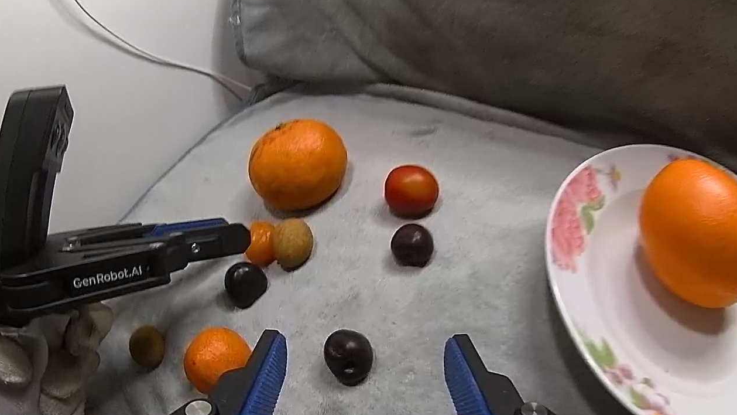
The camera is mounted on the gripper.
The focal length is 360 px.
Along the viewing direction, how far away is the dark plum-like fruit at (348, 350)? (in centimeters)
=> 15.5
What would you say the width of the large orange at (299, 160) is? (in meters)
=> 0.069
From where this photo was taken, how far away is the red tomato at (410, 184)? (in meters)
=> 0.211
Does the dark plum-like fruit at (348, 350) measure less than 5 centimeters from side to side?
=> yep
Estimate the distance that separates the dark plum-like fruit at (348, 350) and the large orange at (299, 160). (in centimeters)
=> 13.0
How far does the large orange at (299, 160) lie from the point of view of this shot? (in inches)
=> 9.0
